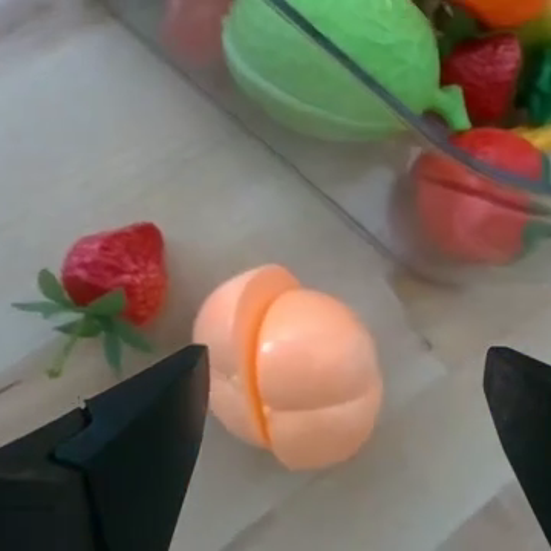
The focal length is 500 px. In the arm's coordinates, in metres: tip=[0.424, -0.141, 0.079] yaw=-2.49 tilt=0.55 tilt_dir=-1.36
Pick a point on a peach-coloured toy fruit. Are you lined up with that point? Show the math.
Peach-coloured toy fruit: pixel (288, 339)
Spot straight below the gripper: (316, 364)
Gap right in the picture ≈ -0.008 m
Gap up in the picture ≈ 0.007 m
Picture right, in the arm's axes = (cos(yaw), sin(yaw)) = (cos(-2.49), sin(-2.49)) = (-0.795, -0.606)
Picture up, in the arm's axes = (-sin(yaw), cos(yaw)) = (0.606, -0.795)
Move = gap right × picture right + gap up × picture up = -0.008 × (-0.795, -0.606) + 0.007 × (0.606, -0.795) = (0.011, -0.001) m
Goal = tip + move = (0.424, -0.141) + (0.011, -0.001) = (0.435, -0.142) m
Distance to move = √(0.011² + (-0.001)²) = 0.011 m
Lined up (within 0.02 m)? 0.011 < 0.02, so yes
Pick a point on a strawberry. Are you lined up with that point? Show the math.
Strawberry: pixel (110, 290)
Spot straight below the gripper: (316, 364)
Gap right in the picture ≈ -0.056 m
Gap up in the picture ≈ 0.022 m
Picture right, in the arm's axes = (cos(yaw), sin(yaw)) = (cos(-2.49), sin(-2.49)) = (-0.795, -0.606)
Picture up, in the arm's axes = (-sin(yaw), cos(yaw)) = (0.606, -0.795)
Move = gap right × picture right + gap up × picture up = -0.056 × (-0.795, -0.606) + 0.022 × (0.606, -0.795) = (0.058, 0.016) m
Goal = tip + move = (0.424, -0.141) + (0.058, 0.016) = (0.482, -0.125) m
Distance to move = √(0.058² + 0.016²) = 0.060 m
Lined up (within 0.02 m)? 0.060 ≥ 0.02, so no
